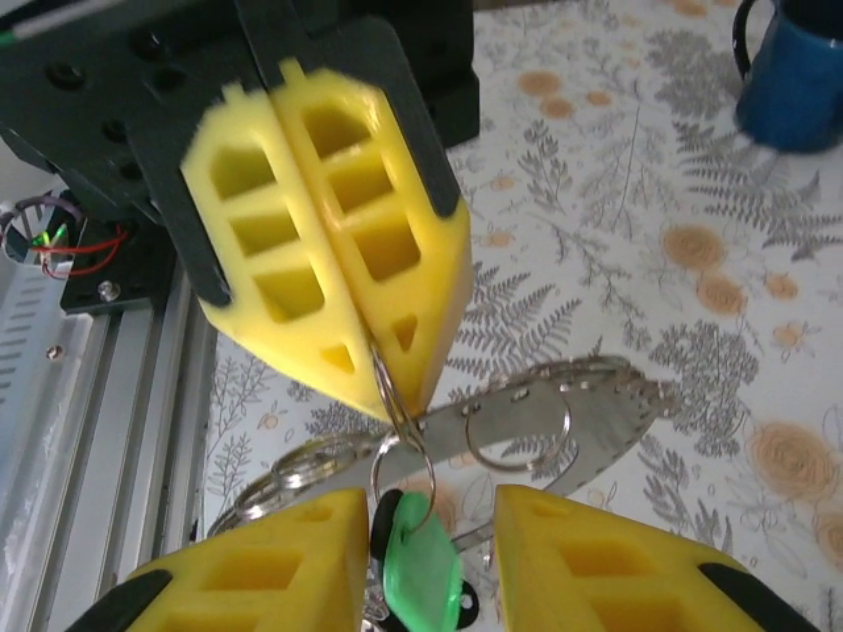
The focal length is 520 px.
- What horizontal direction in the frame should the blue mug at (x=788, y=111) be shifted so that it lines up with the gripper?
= left
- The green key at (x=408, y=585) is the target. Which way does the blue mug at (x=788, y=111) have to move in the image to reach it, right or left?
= left
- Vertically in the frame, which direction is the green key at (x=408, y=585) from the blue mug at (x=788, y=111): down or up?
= down
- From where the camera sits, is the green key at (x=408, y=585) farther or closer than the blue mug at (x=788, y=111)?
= closer
